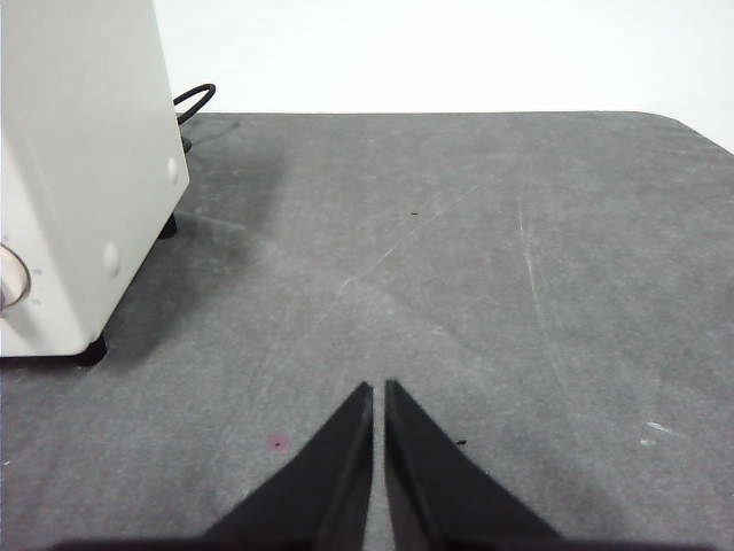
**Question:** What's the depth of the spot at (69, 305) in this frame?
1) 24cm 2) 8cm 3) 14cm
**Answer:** 1) 24cm

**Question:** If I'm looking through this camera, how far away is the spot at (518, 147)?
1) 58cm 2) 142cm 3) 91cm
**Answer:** 1) 58cm

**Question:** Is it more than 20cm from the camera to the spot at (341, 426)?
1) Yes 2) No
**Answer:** 2) No

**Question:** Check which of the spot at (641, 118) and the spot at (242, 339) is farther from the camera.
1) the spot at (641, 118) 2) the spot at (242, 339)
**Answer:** 1) the spot at (641, 118)

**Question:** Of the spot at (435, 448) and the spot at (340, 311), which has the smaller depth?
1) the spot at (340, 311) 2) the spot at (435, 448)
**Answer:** 2) the spot at (435, 448)

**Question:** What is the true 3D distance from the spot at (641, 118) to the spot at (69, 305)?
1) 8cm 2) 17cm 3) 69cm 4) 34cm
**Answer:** 3) 69cm

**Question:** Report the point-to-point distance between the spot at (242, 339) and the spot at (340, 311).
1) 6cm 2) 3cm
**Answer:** 1) 6cm

